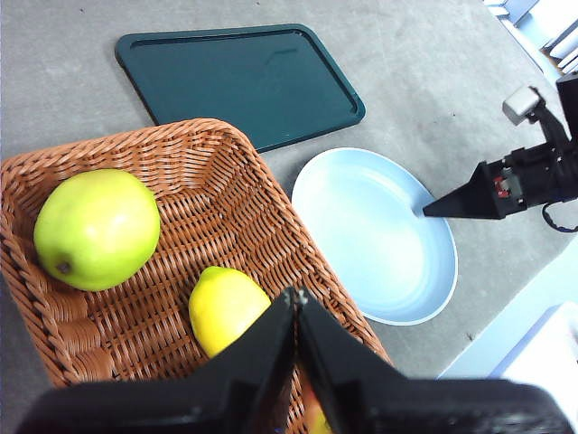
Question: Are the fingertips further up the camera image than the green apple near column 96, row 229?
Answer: no

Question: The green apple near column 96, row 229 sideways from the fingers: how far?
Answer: 0.120 m to the left

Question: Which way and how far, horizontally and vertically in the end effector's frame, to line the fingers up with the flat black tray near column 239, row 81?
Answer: 0.064 m to the left / 0.053 m up

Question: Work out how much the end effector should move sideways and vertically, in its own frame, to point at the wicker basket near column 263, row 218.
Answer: 0.028 m to the left / 0.051 m down

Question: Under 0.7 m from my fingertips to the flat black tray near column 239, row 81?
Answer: yes

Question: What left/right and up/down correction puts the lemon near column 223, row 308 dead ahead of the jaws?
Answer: 0.048 m to the left / 0.081 m down

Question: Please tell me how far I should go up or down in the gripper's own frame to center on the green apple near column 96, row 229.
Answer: 0.021 m down

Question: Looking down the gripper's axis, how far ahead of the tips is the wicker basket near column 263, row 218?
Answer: 0.212 m

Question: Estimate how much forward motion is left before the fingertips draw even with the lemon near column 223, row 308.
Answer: 0.119 m

